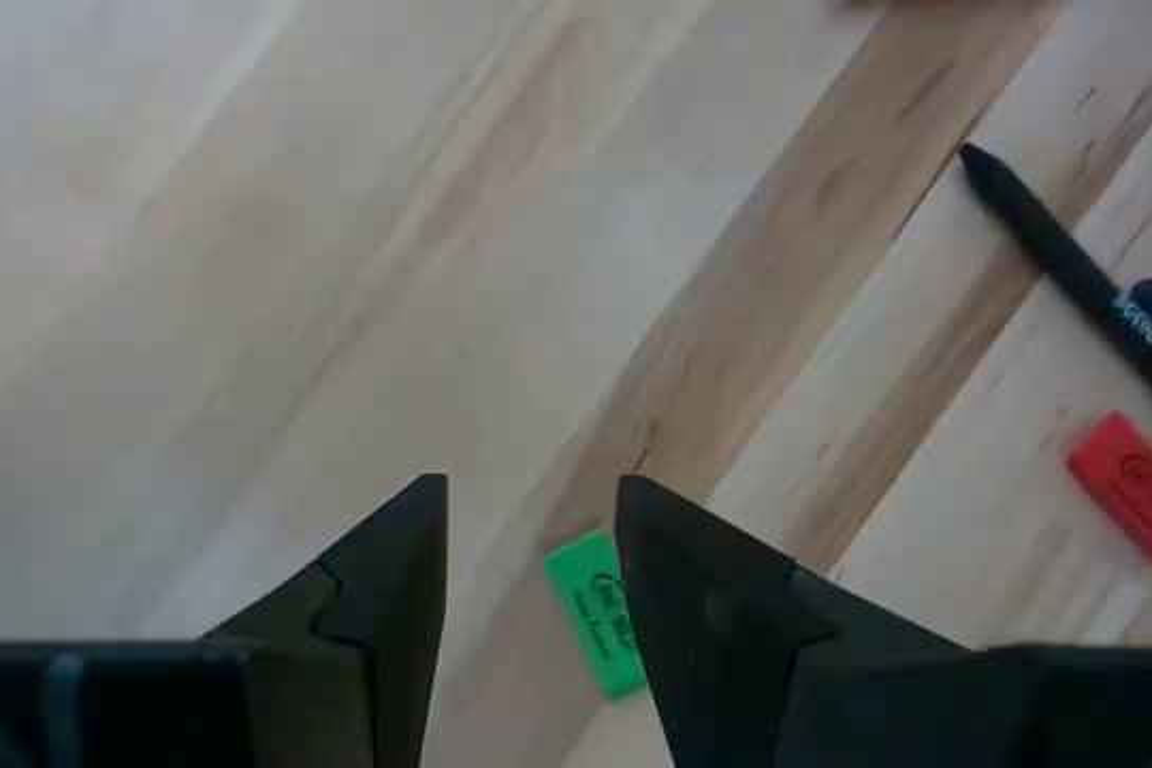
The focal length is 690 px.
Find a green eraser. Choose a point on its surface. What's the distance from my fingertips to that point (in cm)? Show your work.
Where the fingertips would meet: at (544, 511), depth ~ 11.0 cm
Green eraser: at (598, 611), depth ~ 19.5 cm
Ahead = object depth - fingertip depth = 19.5 - 11.0 = 8.5 cm
Right of the fingertips ~ 2.3 cm
Down from the fingertips ~ 4.3 cm
Distance = sqrt(ahead**2 + right**2 + down**2) = sqrt(8.5**2 + 2.3**2 + 4.3**2) = 9.8 cm
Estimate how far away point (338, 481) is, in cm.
19.3
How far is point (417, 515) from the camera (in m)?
0.088
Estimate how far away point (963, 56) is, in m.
0.205
